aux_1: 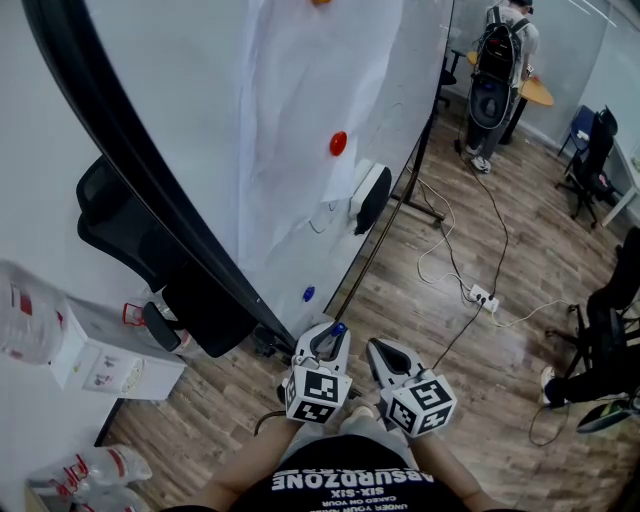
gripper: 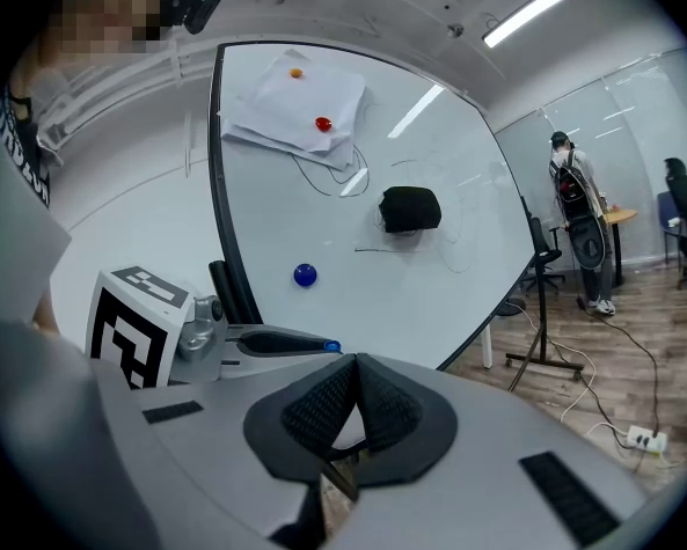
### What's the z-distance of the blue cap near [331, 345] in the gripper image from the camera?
The camera is 15.8 cm from the blue cap near [331, 345] in the gripper image.

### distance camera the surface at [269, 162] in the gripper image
Looks like 22.0 cm.

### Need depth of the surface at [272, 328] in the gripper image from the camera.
Somewhere near 18.2 cm.

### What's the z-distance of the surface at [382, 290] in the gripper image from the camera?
The surface at [382, 290] in the gripper image sits about 27.0 cm away.

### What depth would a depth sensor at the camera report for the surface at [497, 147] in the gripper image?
About 57.8 cm from the camera.

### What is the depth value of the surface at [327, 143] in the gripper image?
24.6 cm.

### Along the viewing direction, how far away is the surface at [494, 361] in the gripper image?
The camera is 101.0 cm from the surface at [494, 361] in the gripper image.

